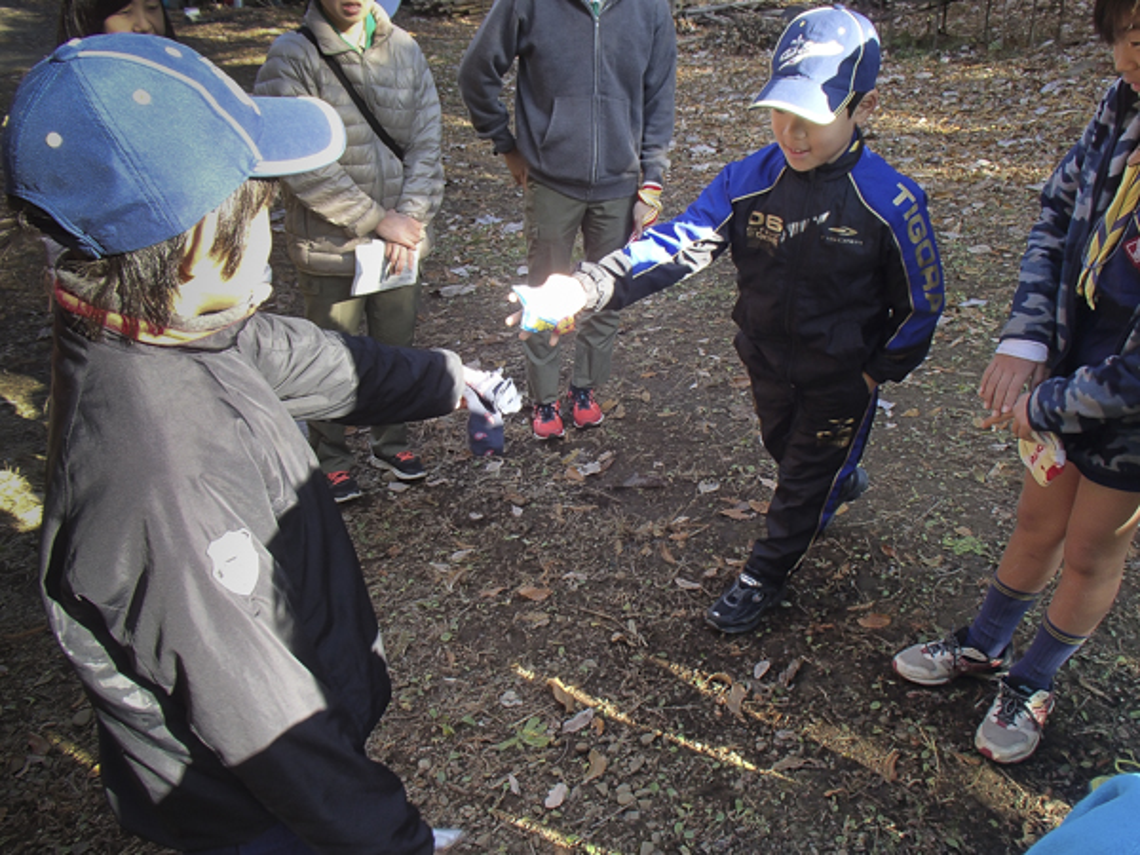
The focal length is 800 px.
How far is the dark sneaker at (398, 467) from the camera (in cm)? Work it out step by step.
Edges: (372, 464), (421, 458)
Actual span across the view ≈ 29.0 cm
Span in the image = sqrt((421 - 372)^2 + (464 - 458)^2) = 49 px
Depth = focal length * actual span / span in the image = 800 * 29.0 / 49 = 473.5 cm
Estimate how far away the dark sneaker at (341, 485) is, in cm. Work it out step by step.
Edges: (338, 471), (349, 502)
Actual span across the view ≈ 18.5 cm
Span in the image = sqrt((349 - 338)^2 + (502 - 471)^2) = 33 px
Depth = focal length * actual span / span in the image = 800 * 18.5 / 33 = 448.5 cm
